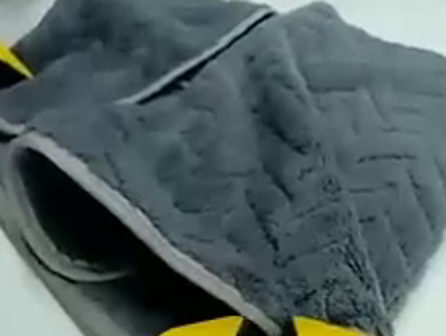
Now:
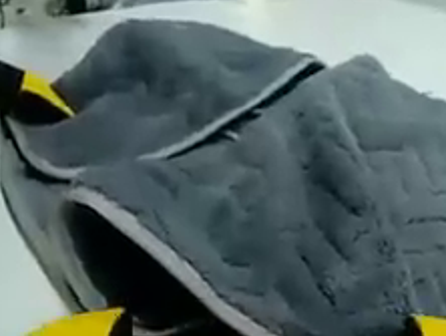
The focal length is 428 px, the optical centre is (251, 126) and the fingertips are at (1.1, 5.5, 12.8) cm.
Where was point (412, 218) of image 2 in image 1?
[363, 156]
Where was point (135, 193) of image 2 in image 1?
[88, 140]
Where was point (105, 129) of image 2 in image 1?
[62, 88]
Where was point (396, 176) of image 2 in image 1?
[346, 116]
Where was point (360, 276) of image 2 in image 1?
[304, 218]
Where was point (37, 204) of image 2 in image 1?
out of view
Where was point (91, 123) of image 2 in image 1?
[49, 83]
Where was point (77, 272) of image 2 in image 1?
[30, 222]
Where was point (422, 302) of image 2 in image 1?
[370, 241]
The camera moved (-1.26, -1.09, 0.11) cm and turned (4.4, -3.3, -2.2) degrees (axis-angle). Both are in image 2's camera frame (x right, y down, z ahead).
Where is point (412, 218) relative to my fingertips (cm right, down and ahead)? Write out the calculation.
Same point in image 1: (363, 156)
Lens distortion: too large to triangulate
Depth ≈ 17.5 cm
Right of the camera ≈ 7.0 cm
Down from the camera ≈ 4.0 cm
From the fingertips = (right, down, depth) - fingertips = (7.0, 4.0, 17.5) - (1.1, 5.5, 12.8) = (5.9, -1.5, 4.7) cm
Between the fingers? no
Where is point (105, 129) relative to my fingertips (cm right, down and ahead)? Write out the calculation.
Same point in image 1: (62, 88)
Lens distortion: too large to triangulate
Depth ≈ 26.0 cm
Right of the camera ≈ -9.3 cm
Down from the camera ≈ 0.2 cm
From the fingertips = (right, down, depth) - fingertips = (-9.3, 0.2, 26.0) - (1.1, 5.5, 12.8) = (-10.4, -5.3, 13.2) cm
Between the fingers? no
